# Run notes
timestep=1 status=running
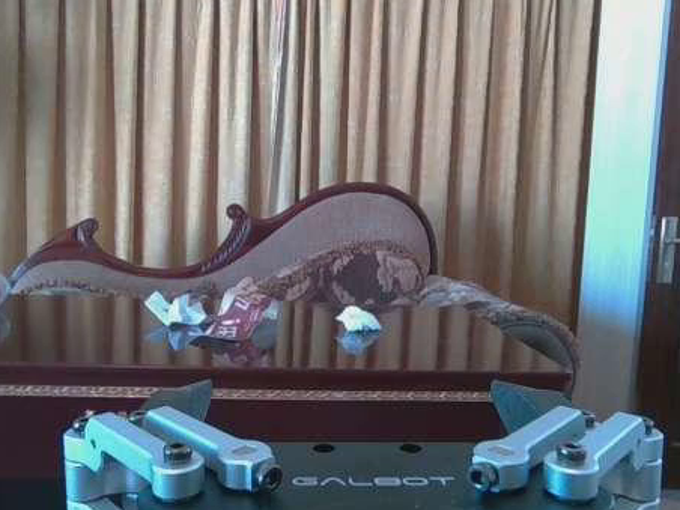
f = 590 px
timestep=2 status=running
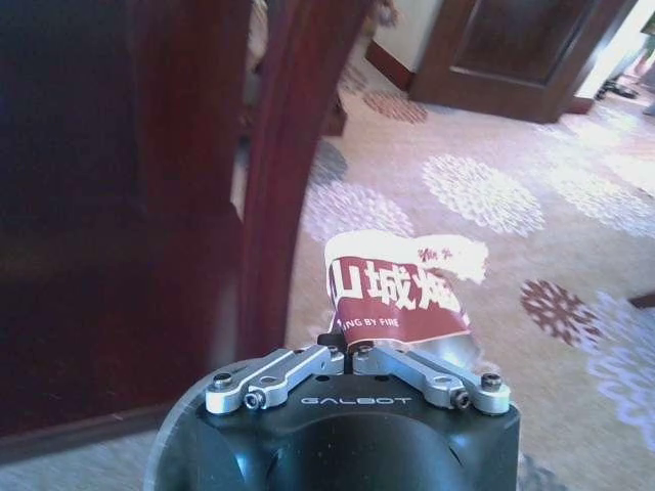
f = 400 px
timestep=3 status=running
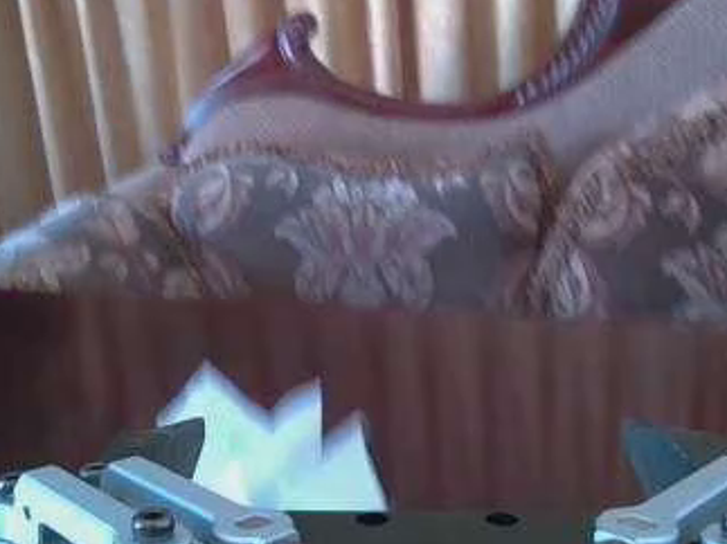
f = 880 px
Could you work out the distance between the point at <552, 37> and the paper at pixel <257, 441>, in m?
1.92 metres.

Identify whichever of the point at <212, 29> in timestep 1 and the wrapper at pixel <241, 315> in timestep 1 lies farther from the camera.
The point at <212, 29> in timestep 1.

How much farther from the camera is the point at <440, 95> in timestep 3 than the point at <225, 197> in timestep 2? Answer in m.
1.38 metres.

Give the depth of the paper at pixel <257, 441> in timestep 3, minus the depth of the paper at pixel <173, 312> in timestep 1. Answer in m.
-0.52 metres.

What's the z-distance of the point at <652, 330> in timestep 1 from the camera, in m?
2.16 metres.

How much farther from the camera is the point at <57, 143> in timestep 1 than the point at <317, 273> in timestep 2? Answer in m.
1.78 metres.

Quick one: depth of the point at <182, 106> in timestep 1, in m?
2.77 metres.

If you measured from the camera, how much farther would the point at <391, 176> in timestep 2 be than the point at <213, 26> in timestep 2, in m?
0.69 metres.

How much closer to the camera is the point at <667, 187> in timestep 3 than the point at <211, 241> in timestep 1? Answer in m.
1.49 metres.

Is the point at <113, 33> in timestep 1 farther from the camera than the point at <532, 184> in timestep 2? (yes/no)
Yes.

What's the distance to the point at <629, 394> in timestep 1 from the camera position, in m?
2.25 metres.

